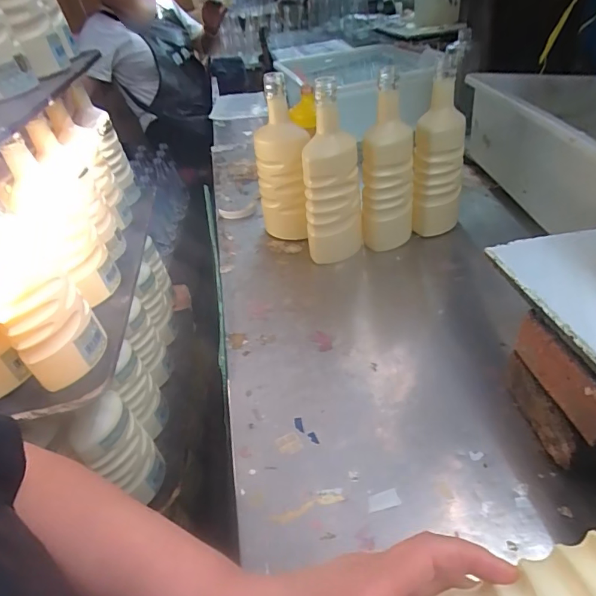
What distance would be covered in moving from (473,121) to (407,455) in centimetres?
74.6

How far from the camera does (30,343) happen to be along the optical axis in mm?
462

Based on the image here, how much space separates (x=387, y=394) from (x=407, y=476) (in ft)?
0.309

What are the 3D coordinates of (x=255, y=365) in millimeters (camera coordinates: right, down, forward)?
(-52, 82, 530)

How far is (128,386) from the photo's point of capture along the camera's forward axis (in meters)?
0.691

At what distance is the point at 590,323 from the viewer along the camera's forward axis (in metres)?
0.362

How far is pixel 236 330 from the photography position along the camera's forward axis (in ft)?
1.898

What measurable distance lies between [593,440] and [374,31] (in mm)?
1176

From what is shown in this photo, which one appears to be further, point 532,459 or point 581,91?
point 581,91

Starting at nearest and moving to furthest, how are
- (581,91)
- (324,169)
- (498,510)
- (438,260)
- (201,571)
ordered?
1. (201,571)
2. (498,510)
3. (324,169)
4. (438,260)
5. (581,91)

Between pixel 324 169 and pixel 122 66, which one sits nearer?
pixel 324 169

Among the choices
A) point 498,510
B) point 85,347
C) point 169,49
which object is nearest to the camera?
point 498,510

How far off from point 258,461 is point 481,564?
24.2 centimetres

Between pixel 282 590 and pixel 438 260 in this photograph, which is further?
pixel 438 260

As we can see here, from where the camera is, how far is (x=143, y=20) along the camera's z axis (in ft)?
3.743

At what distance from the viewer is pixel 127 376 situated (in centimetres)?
68.2

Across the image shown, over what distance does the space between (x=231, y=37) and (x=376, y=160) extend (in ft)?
3.528

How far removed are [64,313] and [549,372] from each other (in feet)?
1.594

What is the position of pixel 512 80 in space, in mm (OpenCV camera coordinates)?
(375, -380, 761)

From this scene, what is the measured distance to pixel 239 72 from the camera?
1.358 m

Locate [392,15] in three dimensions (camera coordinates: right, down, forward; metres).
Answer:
(0.240, -0.719, 1.109)

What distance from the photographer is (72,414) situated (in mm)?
547

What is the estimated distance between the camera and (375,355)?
1.701ft
